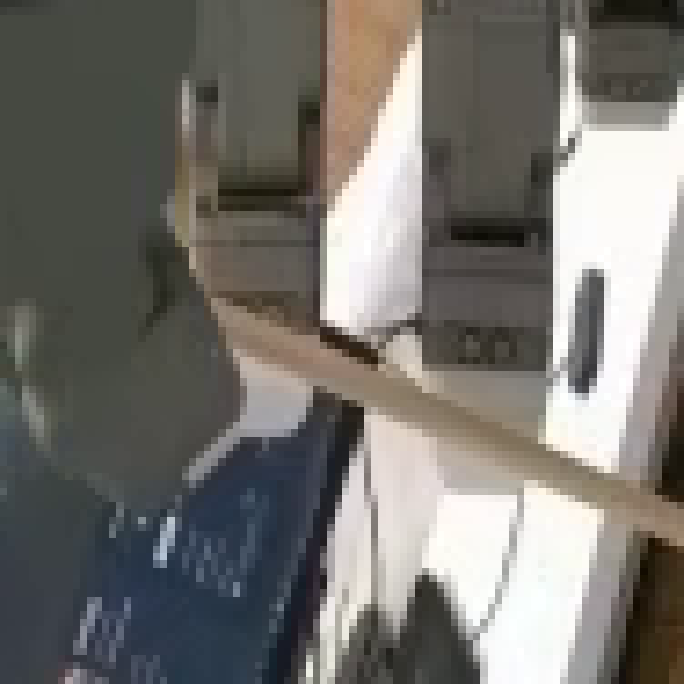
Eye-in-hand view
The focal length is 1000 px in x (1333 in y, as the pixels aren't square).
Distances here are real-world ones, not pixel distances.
Please estimate how far the point at column 345, row 680 lies from the point at column 382, row 221.
Measured point to point, the point at column 345, row 680 and the point at column 382, row 221 are 32.7 cm apart.
What's the camera's distance to the point at column 382, row 221?
The depth of the point at column 382, row 221 is 96.7 cm.
What's the spatial distance between the point at column 643, row 171 and the point at column 382, row 69?
The direct distance between the point at column 643, row 171 and the point at column 382, row 69 works out to 198.5 cm.
Work out how far the point at column 585, row 229 is from the point at column 585, row 163.
A straight line from the point at column 585, row 229 to the point at column 585, row 163 would be 6.0 cm long.
i need the depth for the point at column 382, row 69
Looking through the camera, the point at column 382, row 69 is about 255.1 cm away.
Estimate the camera's range to the point at column 643, row 171.
The depth of the point at column 643, row 171 is 62.0 cm.
What's the distance from my viewpoint to the point at column 585, row 229?
The point at column 585, row 229 appears at a camera distance of 70.0 cm.
